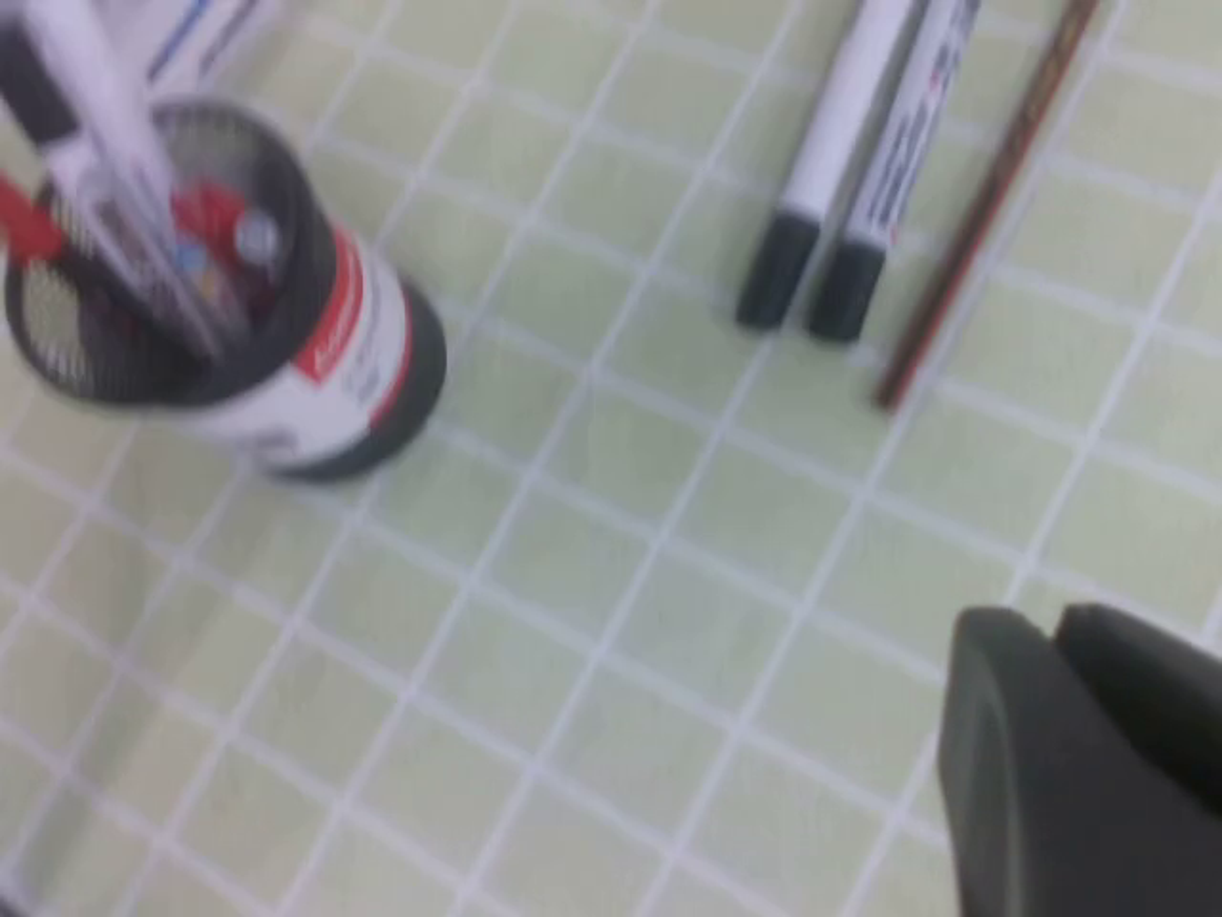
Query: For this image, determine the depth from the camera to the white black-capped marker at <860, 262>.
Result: 349 mm
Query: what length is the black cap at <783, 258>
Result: 37 mm
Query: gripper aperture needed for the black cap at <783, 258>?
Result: 15 mm
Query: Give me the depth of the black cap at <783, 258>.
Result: 356 mm
